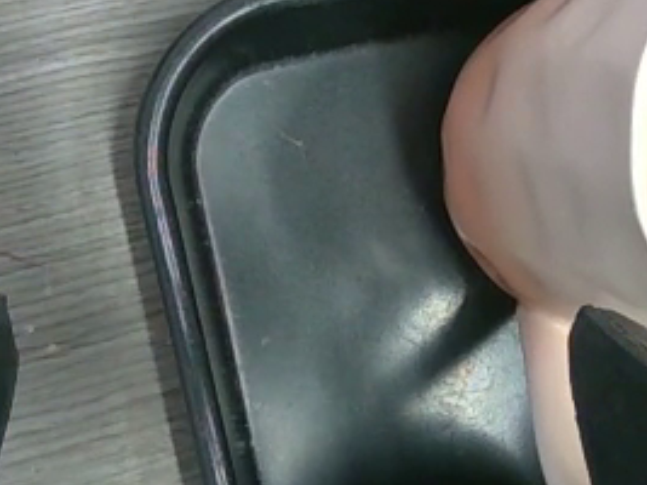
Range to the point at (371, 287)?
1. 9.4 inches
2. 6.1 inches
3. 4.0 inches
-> 1.
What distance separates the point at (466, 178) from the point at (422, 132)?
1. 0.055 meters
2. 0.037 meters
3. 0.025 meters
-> 3.
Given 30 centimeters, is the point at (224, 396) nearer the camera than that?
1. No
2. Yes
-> 2.
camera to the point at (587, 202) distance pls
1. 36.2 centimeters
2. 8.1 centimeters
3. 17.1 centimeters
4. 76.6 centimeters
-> 3.
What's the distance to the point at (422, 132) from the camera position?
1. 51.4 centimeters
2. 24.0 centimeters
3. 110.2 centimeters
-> 2.
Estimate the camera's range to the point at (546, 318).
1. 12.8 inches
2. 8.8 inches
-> 2.
